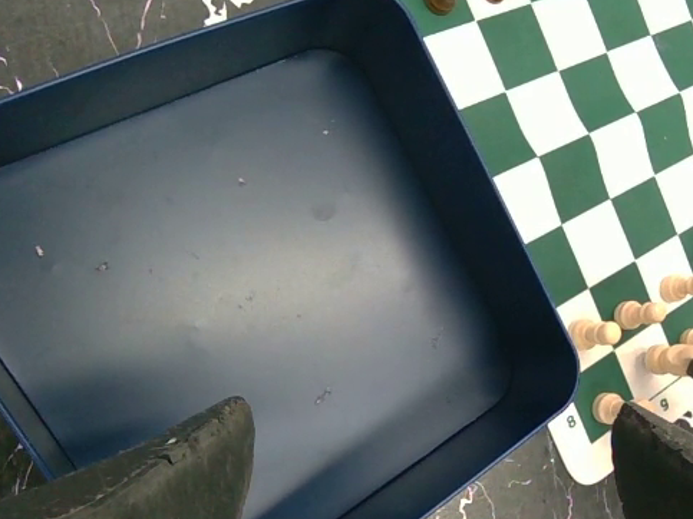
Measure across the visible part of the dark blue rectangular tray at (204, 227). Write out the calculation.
Actual size ≈ 19.1 cm
Edges: (17, 434), (461, 125)
Apparent size = √((461 - 17)² + (434 - 125)²) = 541 px
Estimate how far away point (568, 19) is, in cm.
33.1
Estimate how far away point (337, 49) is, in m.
0.272
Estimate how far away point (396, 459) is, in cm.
28.3
